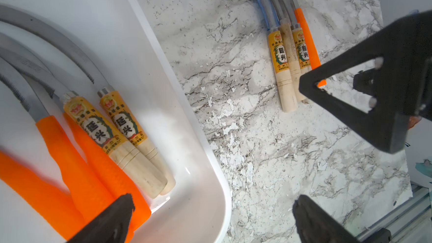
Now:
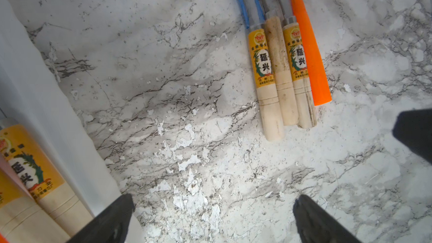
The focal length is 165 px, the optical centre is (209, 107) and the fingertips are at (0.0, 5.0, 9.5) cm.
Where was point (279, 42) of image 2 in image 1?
[291, 40]
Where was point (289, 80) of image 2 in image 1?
[298, 67]
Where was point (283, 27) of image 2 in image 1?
[292, 30]
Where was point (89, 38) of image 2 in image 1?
[160, 31]
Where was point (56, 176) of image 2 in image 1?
[144, 131]
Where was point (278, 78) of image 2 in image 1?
[291, 66]
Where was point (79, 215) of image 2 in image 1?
[161, 161]
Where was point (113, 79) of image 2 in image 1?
[177, 62]
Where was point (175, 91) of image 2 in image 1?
[219, 73]
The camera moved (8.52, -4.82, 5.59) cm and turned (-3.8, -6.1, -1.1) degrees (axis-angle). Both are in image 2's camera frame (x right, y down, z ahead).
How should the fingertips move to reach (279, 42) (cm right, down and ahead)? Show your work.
In image 1: (291, 40)
Lens distortion: small
Without the rotation = (291, 40) rotated by (3.8, 6.1, 1.1) degrees = (319, 24)
Parallax in x = 319 − 279 = 40 px
Pixels from centre = 319 − 209 = 110 px
Depth = (focal length × move right − pixels from centre × move ahead) / parallax = (165 × 8.52 − 110 × 5.59) / 40 = (1405.8 − 614.9) / 40 = 790.9 / 40 = 19.8 cm
Right of the camera ≈ 8.4 cm
Down from the camera ≈ -7.4 cm
Offset = (right, down, depth) − fingertips = (8.4, -7.4, 19.8) − (0.0, 5.0, 9.5) = (8.4, -12.4, 10.3) cm
Between the fingers? no
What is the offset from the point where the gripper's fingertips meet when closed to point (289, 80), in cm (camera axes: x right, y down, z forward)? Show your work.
In image 1: (298, 67)
Lens distortion: small
Without the rotation = (298, 67) rotated by (3.8, 6.1, 1.1) degrees = (325, 54)
Parallax in x = 325 − 289 = 36 px
Pixels from centre = 325 − 209 = 116 px
Depth = (focal length × move right − pixels from centre × move ahead) / parallax = (165 × 8.52 − 116 × 5.59) / 36 = (1405.8 − 648.44) / 36 = 757.36 / 36 = 21.0 cm
Right of the camera ≈ 10.1 cm
Down from the camera ≈ -3.3 cm
Offset = (right, down, depth) − fingertips = (10.1, -3.3, 21.0) − (0.0, 5.0, 9.5) = (10.1, -8.3, 11.5) cm
Between the fingers? no
